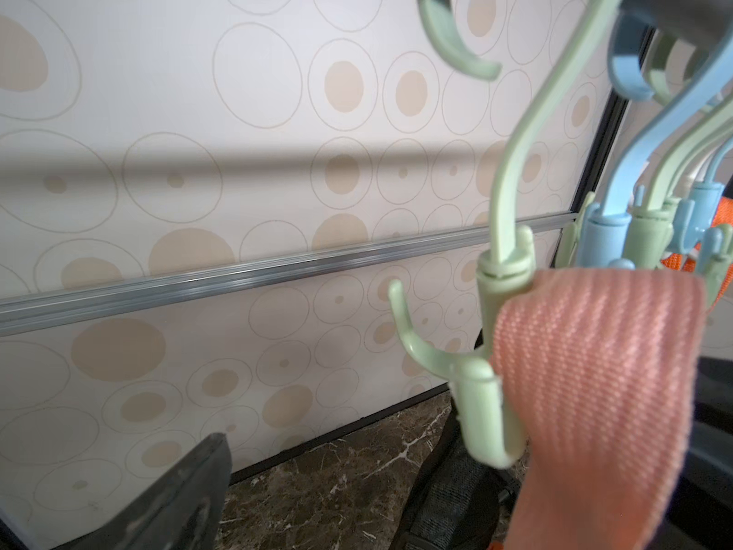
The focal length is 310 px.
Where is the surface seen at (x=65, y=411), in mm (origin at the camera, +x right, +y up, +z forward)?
(-431, -184, 466)

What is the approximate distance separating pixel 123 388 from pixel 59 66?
39.8cm

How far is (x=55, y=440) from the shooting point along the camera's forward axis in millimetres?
477

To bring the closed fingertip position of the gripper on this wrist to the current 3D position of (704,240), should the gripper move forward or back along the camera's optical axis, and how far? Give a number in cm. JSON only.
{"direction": "forward", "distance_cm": 7.3}

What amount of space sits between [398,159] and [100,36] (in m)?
0.377

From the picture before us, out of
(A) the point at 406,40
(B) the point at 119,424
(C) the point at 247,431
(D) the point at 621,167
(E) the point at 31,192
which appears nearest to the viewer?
(D) the point at 621,167

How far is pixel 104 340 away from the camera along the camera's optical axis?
446mm

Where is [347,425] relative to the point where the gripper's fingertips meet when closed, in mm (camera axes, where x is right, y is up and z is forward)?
(-48, -293, 659)

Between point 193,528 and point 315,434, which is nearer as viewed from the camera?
point 193,528

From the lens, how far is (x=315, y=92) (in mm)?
419

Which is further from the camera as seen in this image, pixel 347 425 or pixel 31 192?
pixel 347 425

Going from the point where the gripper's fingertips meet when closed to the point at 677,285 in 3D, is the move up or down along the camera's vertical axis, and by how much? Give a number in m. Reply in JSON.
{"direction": "up", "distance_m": 0.048}

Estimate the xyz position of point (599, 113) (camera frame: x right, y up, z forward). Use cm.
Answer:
(54.3, 34.9, 68.1)

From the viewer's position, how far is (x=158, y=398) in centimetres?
52.2

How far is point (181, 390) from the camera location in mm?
535

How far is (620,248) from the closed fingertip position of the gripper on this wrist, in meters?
0.132

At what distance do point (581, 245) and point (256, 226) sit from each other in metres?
0.421

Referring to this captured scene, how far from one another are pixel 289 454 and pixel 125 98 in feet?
2.114

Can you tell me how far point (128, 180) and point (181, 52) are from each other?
15.0 cm

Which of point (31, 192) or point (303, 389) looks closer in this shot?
point (31, 192)

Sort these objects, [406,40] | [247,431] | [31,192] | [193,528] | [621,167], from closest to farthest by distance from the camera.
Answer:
[193,528] → [621,167] → [31,192] → [406,40] → [247,431]

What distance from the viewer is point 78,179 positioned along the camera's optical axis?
359 mm

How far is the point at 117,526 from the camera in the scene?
0.064 m

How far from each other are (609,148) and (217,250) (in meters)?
0.876

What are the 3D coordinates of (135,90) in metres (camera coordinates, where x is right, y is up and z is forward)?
(-0.248, 0.186, 0.347)

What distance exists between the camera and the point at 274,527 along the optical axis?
0.559 meters

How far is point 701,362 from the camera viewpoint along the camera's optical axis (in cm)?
8.4
